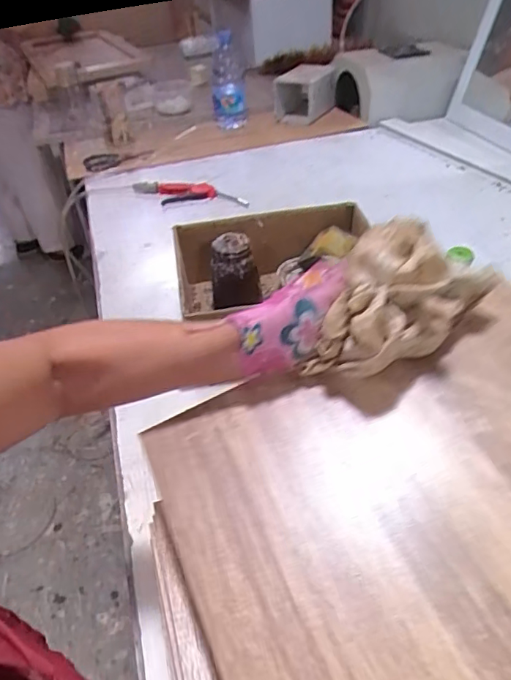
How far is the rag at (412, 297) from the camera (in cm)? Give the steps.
Edges: (417, 218), (310, 375)
True size ~ 15.0 cm
Apparent size = sqrt((417 - 310)**2 + (375 - 218)**2) = 190 px
Focal length ~ 520 px
Distance = focal length * true size / apparent size = 520 * 15.0 / 190 = 41.1 cm
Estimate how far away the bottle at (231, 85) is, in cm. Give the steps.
Edges: (220, 30), (232, 129)
True size ~ 27.2 cm
Apparent size = sqrt((232 - 220)**2 + (129 - 30)**2) = 100 px
Distance = focal length * true size / apparent size = 520 * 27.2 / 100 = 141.4 cm
